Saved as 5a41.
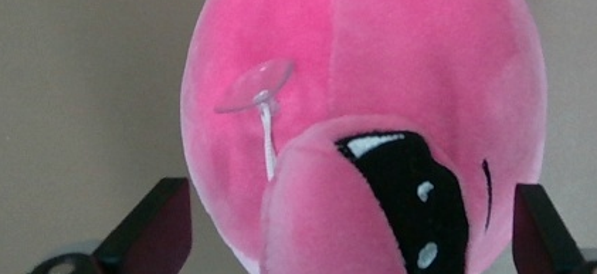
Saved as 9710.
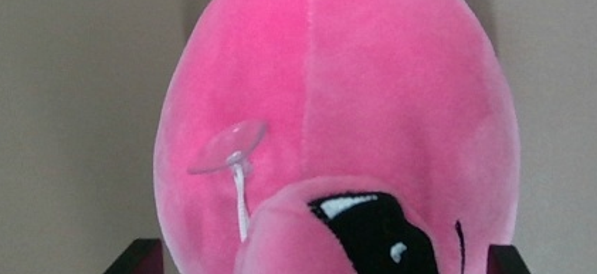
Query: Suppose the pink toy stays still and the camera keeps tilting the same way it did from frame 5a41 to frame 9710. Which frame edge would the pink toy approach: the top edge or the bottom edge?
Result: the bottom edge
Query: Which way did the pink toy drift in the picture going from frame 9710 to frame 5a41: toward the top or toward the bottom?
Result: toward the top
